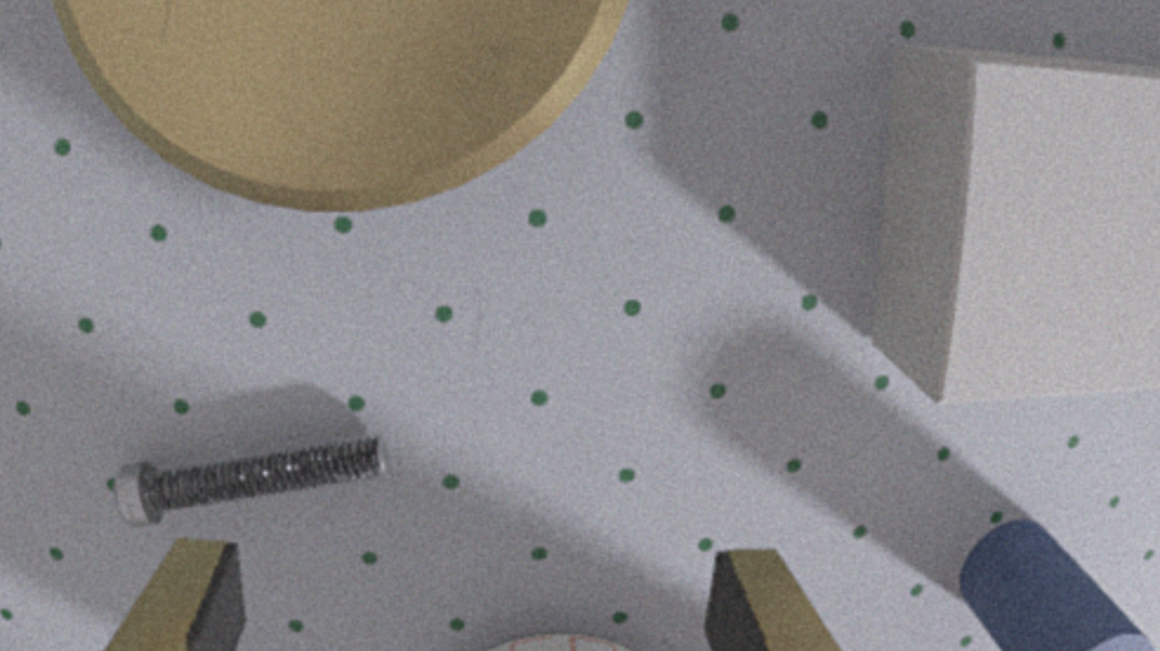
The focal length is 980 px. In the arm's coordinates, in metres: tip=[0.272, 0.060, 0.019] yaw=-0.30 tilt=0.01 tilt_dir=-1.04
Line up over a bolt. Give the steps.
Bolt: pixel (244, 477)
Going straight down, the gripper lands at: (473, 441)
Offset right in the image ≈ -0.042 m
Offset up in the image ≈ -0.005 m
Image right, in the arm's axes = (cos(yaw), sin(yaw)) = (cos(-0.30), sin(-0.30)) = (0.955, -0.296)
Image up, in the arm's axes = (-sin(yaw), cos(yaw)) = (0.296, 0.955)
Move = offset right × image right + offset up × image up = -0.042 × (0.955, -0.296) + (-0.005) × (0.296, 0.955) = (-0.042, 0.008) m
Goal = tip + move = (0.272, 0.060) + (-0.042, 0.008) = (0.230, 0.068) m
Distance to move = √((-0.042)² + 0.008²) = 0.043 m
Already lined up (within 0.02 m)? 0.043 ≥ 0.02, so no
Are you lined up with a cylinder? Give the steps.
Cylinder: pixel (1057, 628)
Going straight down, the gripper lands at: (473, 441)
Offset right in the image ≈ 0.113 m
Offset up in the image ≈ -0.026 m
Image right, in the arm's axes = (cos(yaw), sin(yaw)) = (cos(-0.30), sin(-0.30)) = (0.955, -0.296)
Image up, in the arm's axes = (-sin(yaw), cos(yaw)) = (0.296, 0.955)
Move = offset right × image right + offset up × image up = 0.113 × (0.955, -0.296) + (-0.026) × (0.296, 0.955) = (0.100, -0.058) m
Goal = tip + move = (0.272, 0.060) + (0.100, -0.058) = (0.372, 0.002) m
Distance to move = √(0.100² + (-0.058)²) = 0.116 m
Lined up (within 0.02 m)? 0.116 ≥ 0.02, so no
